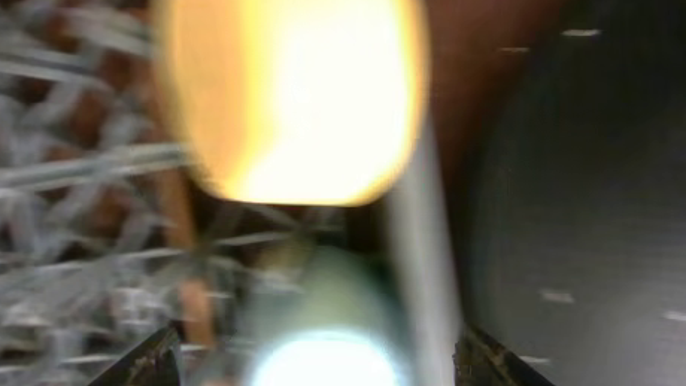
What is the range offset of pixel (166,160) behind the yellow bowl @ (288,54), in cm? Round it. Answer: by 12 centimeters
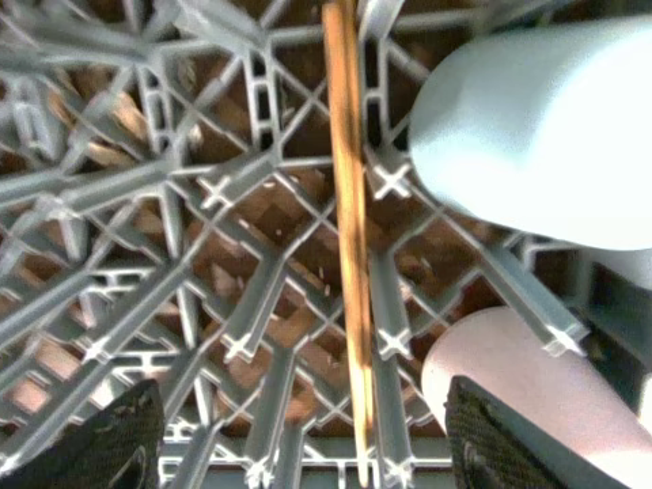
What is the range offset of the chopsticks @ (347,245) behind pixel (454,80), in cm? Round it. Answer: by 5 centimeters
